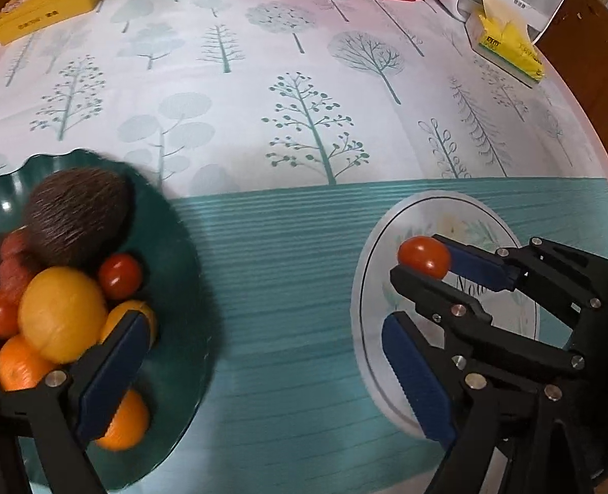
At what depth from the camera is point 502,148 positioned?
0.296 m

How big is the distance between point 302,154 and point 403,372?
0.183 meters

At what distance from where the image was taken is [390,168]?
24.8cm

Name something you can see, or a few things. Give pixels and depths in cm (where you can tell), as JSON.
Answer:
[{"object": "yellow box", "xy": [49, 3], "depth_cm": 21.7}, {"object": "avocado", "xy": [77, 216], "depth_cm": 13.6}, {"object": "yellow tissue pack", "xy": [508, 44]}, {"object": "yellow citrus", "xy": [62, 315], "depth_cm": 11.8}, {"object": "dark green wavy plate", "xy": [183, 272], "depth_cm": 16.9}, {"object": "white plate", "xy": [376, 272], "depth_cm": 21.5}]

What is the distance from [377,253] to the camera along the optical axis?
8.67 inches

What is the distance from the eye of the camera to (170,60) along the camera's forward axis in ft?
0.811

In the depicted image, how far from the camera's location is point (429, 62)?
323 mm

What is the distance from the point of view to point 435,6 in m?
0.409

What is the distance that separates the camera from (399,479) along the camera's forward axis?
170mm

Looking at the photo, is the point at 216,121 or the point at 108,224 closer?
the point at 108,224

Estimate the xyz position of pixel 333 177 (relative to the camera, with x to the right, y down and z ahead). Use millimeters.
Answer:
(23, -53, 234)

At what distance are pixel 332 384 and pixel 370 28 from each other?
1.311 ft

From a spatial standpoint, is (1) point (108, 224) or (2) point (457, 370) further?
(1) point (108, 224)

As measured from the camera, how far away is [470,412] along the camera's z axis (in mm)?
63

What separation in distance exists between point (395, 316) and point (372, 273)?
106 millimetres

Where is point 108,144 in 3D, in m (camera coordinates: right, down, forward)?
(-0.156, -0.082, 0.206)

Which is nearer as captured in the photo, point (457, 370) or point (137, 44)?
point (457, 370)

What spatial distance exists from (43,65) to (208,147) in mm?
264
